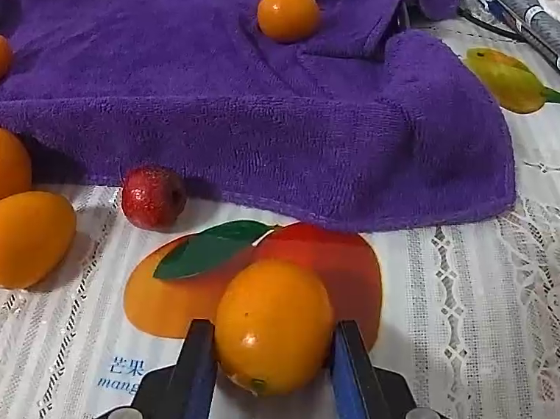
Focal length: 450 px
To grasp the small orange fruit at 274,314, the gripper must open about 0.029 m.
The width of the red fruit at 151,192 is 0.023 m.
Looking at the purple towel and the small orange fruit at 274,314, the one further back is the purple towel.
